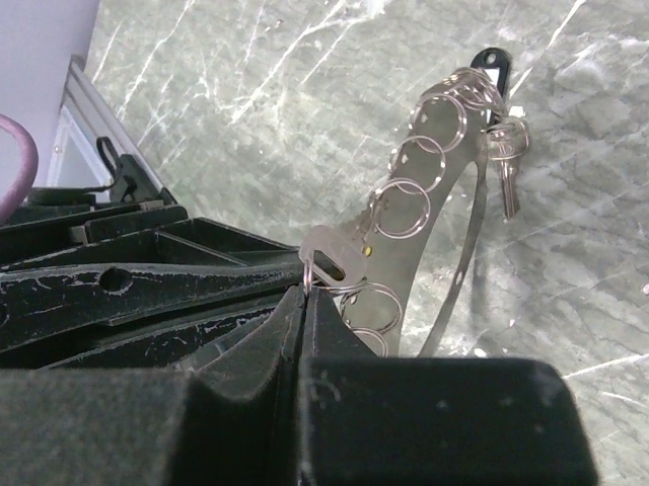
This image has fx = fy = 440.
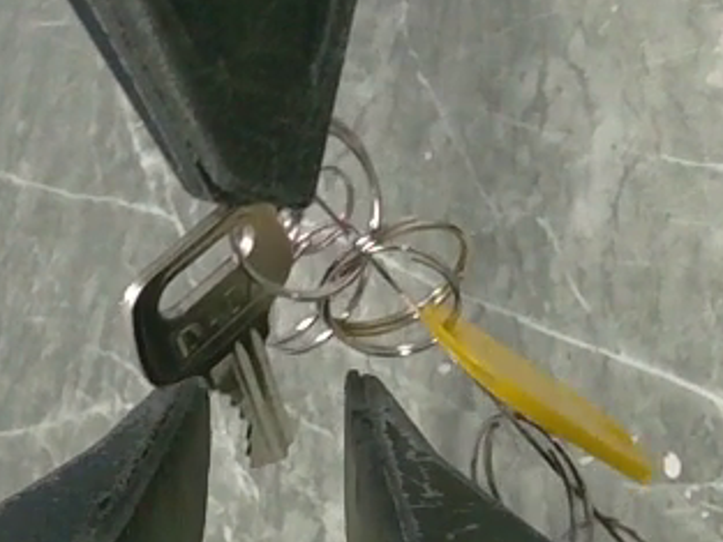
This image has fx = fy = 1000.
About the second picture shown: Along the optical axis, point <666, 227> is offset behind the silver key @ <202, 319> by 9 in.
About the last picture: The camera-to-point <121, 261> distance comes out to 20 in.
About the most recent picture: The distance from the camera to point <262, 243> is 5 in.
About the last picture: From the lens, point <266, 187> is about 5 in away.
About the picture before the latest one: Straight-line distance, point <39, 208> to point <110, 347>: 12 in.
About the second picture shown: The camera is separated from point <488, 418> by 14 in.
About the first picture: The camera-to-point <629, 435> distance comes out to 9 in.
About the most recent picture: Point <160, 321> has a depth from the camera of 5 in.
